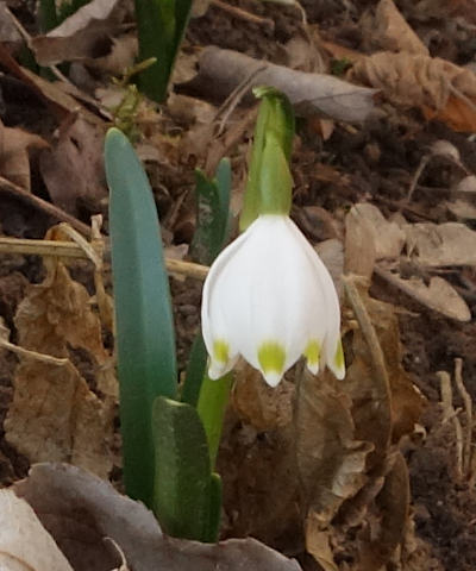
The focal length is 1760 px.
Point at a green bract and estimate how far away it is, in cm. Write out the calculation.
Position in the image: (269, 158)
Opposite edges: (245, 228), (276, 91)
Size in the image = sqrt((276 - 245)**2 + (228 - 91)**2) = 140 px
Physical size ~ 1.9 cm
Distance from the camera = focal length * physical size / size in the image = 1760 * 1.9 / 140 = 23.9 cm
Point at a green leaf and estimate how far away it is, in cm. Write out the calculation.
Position in the image: (137, 311)
Opposite edges: (116, 129), (148, 503)
Size in the image = sqrt((148 - 116)**2 + (503 - 129)**2) = 375 px
Physical size ~ 5.6 cm
Distance from the camera = focal length * physical size / size in the image = 1760 * 5.6 / 375 = 26.3 cm
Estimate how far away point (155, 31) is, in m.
0.386
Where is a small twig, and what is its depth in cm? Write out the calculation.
Position in the image: (468, 414)
Opposite edges: (458, 357), (468, 475)
Size in the image = sqrt((468 - 458)**2 + (475 - 357)**2) = 118 px
Physical size ~ 2.1 cm
Distance from the camera = focal length * physical size / size in the image = 1760 * 2.1 / 118 = 31.3 cm
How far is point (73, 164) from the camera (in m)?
0.356
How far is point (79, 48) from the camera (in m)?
0.393
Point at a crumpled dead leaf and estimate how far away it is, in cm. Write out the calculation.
Position in the image: (62, 384)
Opposite edges: (52, 261), (69, 460)
Size in the image = sqrt((69 - 52)**2 + (460 - 261)**2) = 200 px
Physical size ~ 3.2 cm
Distance from the camera = focal length * physical size / size in the image = 1760 * 3.2 / 200 = 28.2 cm
